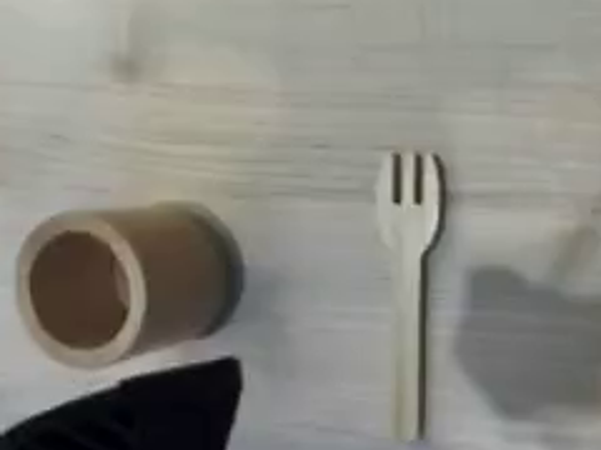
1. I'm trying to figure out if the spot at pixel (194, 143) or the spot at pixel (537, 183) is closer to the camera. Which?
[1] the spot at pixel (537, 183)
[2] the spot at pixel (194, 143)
1
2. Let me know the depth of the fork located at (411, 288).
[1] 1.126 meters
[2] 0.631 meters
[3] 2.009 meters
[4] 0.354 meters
4
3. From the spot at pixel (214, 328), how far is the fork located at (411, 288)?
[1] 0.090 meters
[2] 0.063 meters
1
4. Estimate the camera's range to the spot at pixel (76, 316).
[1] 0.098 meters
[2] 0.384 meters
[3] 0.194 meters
2
